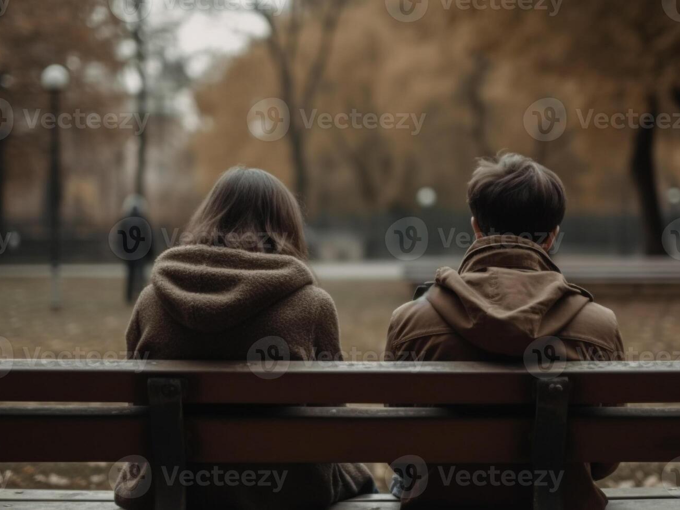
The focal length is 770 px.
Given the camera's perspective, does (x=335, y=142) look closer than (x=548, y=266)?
No

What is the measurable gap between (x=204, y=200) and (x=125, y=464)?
0.89m

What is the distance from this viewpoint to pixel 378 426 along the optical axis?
212 cm

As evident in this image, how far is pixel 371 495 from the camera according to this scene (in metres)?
2.58

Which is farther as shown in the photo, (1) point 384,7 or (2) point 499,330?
(1) point 384,7

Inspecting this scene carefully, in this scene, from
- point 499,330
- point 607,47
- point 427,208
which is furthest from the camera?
point 427,208

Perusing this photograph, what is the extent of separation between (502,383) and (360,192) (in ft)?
102

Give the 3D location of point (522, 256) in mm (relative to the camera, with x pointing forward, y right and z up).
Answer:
(2203, 526, -5)

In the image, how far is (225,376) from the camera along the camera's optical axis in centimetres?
206

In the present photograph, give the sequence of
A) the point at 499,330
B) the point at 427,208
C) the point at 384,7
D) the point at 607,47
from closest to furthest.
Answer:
the point at 499,330 → the point at 607,47 → the point at 384,7 → the point at 427,208

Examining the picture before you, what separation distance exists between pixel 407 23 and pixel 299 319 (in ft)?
87.8

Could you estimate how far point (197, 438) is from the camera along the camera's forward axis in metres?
2.16

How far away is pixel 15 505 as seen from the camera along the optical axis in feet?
8.54

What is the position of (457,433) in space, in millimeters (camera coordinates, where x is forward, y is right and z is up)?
(2128, 327, -497)

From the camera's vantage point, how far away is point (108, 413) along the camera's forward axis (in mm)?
2164

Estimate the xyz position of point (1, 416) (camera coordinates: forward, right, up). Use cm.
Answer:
(219, -95, -45)

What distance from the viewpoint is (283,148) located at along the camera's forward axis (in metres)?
30.4

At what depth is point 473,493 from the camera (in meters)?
2.32

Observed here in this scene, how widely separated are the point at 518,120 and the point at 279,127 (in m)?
8.59

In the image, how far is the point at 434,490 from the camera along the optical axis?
7.65 feet

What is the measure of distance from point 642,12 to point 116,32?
57.9 ft

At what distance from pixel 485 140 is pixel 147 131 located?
12249 mm

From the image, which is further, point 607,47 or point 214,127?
point 214,127
